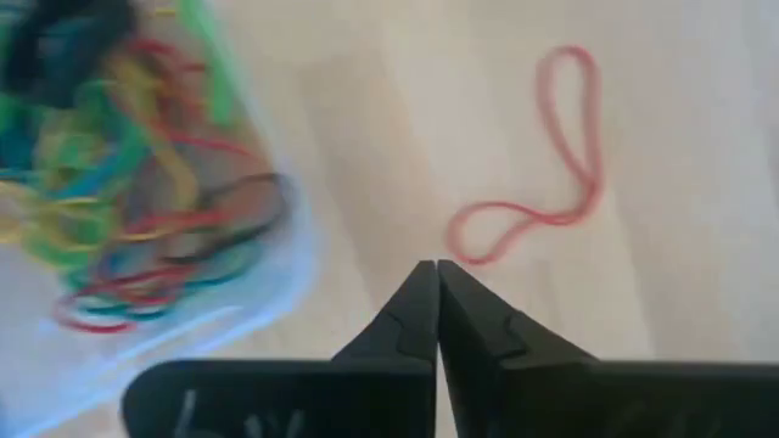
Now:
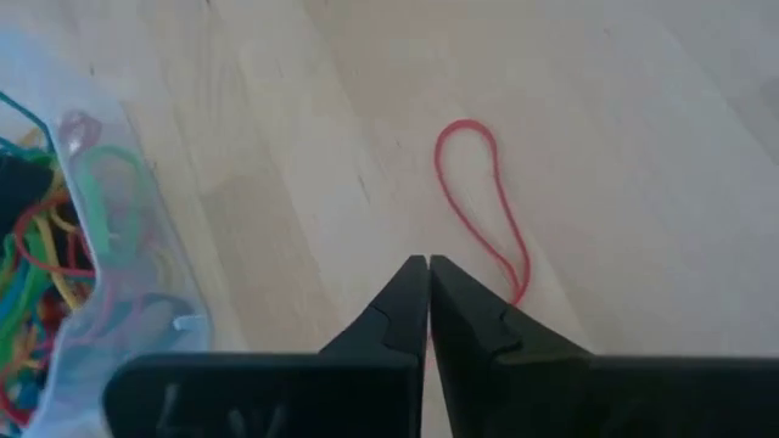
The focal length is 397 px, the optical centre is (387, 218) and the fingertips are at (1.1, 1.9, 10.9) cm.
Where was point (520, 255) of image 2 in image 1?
[592, 172]
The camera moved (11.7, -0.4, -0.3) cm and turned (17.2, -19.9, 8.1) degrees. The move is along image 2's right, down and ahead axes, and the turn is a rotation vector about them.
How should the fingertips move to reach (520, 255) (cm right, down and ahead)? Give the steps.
Same point in image 1: (592, 172)
Lens distortion: small
Corrected for the turn = (592, 172) rotated by (-17.2, 19.9, -8.1) degrees = (812, 248)
Shift in x = 812 - 520 = 292 px
Pixels from centre = 812 - 387 = 425 px
Depth = (focal length · move right - pixels from centre · move ahead) / shift = (397 · 11.7 - 425 · (-0.3)) / 292 = (4644.9 - (-127.5)) / 292 = 4772.4 / 292 = 16.3 cm
Right of the camera = (x - centre x) · depth / focal length = (520 - 387) · 16.3 / 397 = 5.5 cm
Down from the camera = (y - centre y) · depth / focal length = (255 - 218) · 16.3 / 397 = 1.5 cm
From the fingertips = (right, down, depth) - fingertips = (5.5, 1.5, 16.3) - (1.1, 1.9, 10.9) = (4.4, -0.4, 5.4) cm
Between the fingers? no
